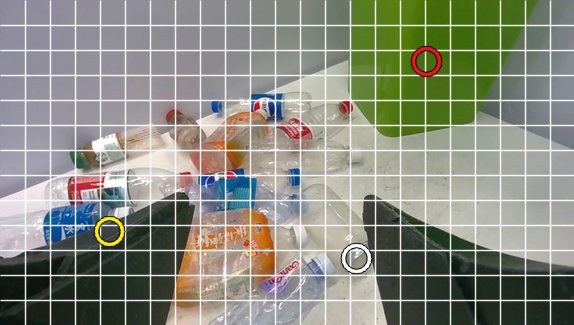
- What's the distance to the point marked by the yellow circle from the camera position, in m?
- Around 0.093 m
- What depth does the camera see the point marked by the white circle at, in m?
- Around 0.369 m
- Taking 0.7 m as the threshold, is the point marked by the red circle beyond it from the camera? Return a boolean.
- False
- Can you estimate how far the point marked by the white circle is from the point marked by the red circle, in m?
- Around 0.365 m
